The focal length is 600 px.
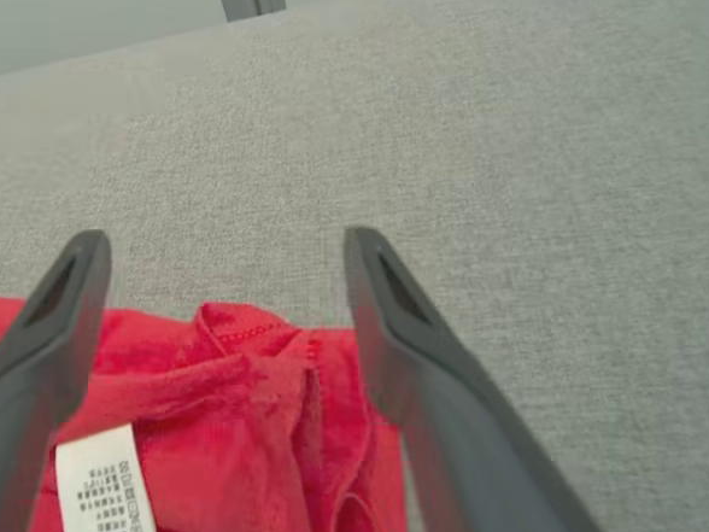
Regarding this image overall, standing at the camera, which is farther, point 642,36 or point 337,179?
point 642,36

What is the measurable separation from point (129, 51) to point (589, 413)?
0.349 metres

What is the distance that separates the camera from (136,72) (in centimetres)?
35.5

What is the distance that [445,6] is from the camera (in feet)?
1.135

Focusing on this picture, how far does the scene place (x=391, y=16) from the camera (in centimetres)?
34.9

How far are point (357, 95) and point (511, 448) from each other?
0.238m

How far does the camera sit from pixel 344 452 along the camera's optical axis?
15.7 cm

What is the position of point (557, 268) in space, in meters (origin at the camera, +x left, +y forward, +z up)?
(-0.062, 0.208, 0.000)

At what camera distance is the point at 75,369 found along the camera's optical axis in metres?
0.081

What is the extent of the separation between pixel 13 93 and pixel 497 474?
407mm

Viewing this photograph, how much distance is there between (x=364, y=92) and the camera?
0.953 ft

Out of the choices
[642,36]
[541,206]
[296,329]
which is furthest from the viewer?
[642,36]

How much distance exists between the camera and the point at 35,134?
313 mm

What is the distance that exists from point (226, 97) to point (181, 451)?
0.687 feet

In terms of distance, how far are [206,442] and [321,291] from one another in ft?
0.238

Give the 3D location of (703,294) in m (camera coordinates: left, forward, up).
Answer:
(-0.097, 0.198, -0.007)

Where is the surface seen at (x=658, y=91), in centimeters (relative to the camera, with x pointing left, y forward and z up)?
(-11.8, 26.3, 7.0)

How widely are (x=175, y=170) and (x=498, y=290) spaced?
0.490ft

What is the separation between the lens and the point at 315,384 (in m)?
0.147

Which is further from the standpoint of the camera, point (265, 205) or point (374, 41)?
point (374, 41)

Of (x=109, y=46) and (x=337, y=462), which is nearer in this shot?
(x=337, y=462)

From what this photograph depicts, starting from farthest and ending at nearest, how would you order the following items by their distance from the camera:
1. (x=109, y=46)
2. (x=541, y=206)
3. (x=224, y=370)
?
(x=109, y=46) → (x=541, y=206) → (x=224, y=370)

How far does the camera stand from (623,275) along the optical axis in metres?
0.205
